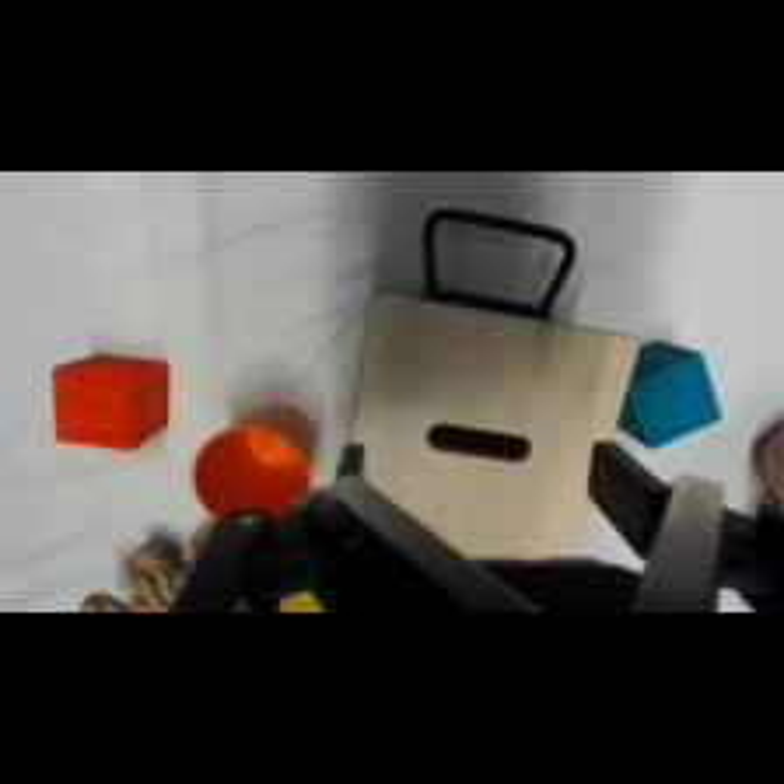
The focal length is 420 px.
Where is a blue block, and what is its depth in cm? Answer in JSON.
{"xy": [670, 397], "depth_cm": 30.6}
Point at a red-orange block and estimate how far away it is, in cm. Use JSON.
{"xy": [103, 400], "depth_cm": 29.8}
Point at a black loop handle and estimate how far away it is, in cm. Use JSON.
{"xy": [435, 218], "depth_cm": 27.7}
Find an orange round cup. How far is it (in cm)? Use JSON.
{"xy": [264, 460], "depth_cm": 35.3}
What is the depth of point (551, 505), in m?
0.259
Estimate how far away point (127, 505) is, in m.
0.370
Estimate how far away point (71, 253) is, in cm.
31.7
